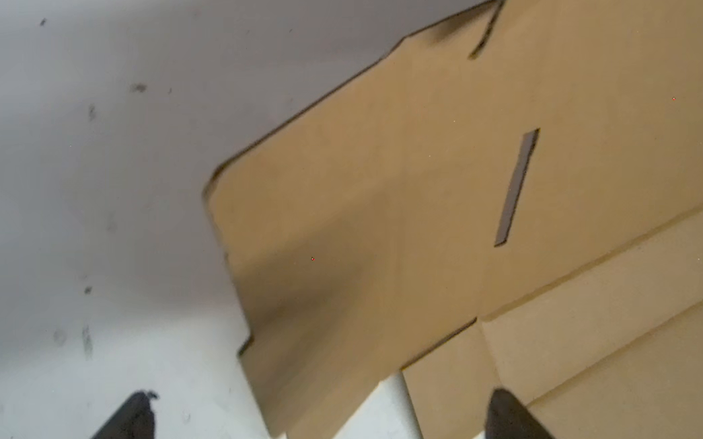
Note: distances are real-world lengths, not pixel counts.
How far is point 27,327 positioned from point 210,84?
0.421ft

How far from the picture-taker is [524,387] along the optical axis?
0.786ft

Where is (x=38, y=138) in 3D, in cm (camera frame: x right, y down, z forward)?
(-14.3, -3.4, 19.3)

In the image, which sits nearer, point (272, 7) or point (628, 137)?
point (628, 137)

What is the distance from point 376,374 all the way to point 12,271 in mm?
155

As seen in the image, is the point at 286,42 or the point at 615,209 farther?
the point at 286,42

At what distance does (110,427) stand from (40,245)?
0.458ft

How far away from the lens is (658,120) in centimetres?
16.4

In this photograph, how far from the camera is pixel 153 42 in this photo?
0.216m

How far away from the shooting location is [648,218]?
0.800 ft

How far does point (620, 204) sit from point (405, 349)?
4.42 inches

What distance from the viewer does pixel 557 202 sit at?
17.3cm

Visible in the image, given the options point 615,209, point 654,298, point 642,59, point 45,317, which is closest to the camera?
point 642,59

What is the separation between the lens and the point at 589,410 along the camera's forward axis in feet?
0.807

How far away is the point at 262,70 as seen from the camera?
0.764 ft

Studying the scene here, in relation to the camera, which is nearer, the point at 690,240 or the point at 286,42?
the point at 286,42

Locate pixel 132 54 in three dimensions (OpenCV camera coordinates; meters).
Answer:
(-0.111, -0.078, 0.212)

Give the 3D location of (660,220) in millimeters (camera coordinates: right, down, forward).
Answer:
(162, -2, 256)

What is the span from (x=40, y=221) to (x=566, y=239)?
0.230 m

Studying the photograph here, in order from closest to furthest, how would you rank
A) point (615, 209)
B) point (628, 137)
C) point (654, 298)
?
point (628, 137), point (615, 209), point (654, 298)

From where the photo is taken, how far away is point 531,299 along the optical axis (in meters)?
0.242

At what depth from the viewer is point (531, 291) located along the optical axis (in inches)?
9.35
